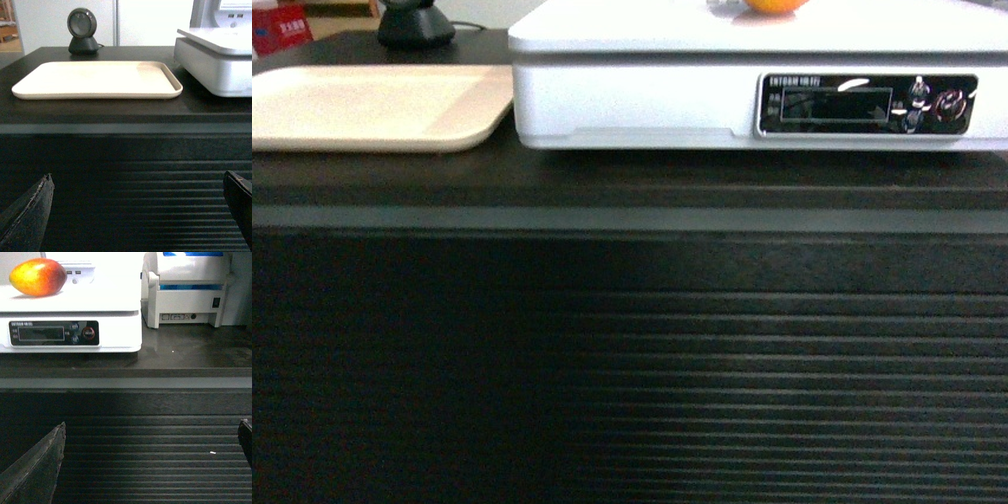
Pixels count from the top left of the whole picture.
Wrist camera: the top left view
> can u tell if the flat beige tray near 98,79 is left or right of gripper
To grasp the flat beige tray near 98,79, the jaws have to slide left.
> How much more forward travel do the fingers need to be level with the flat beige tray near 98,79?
Along where the gripper points, the separation between its tips and the flat beige tray near 98,79 is 14.6 inches.
